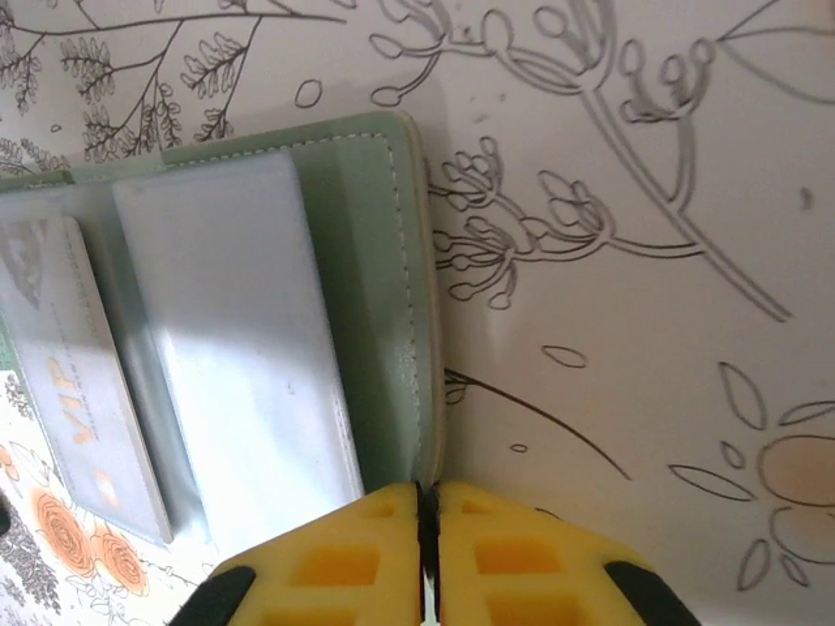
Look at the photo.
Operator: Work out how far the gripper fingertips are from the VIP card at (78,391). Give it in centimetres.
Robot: It's 9.5cm.
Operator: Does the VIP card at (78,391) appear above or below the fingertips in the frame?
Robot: The VIP card at (78,391) appears above the fingertips in the frame.
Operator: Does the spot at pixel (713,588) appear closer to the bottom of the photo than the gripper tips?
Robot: Yes.
